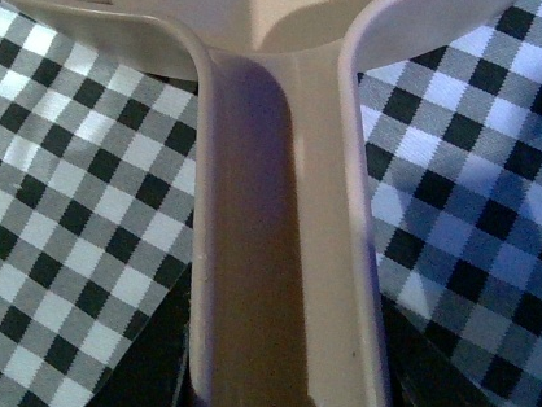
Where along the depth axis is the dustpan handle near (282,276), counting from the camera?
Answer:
around 9.9 cm
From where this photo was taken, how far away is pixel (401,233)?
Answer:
around 16.5 cm
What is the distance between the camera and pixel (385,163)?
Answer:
around 16.8 cm
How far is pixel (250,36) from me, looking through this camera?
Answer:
around 16.5 cm
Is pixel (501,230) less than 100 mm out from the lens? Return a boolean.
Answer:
false
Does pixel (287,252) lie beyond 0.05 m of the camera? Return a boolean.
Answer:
true
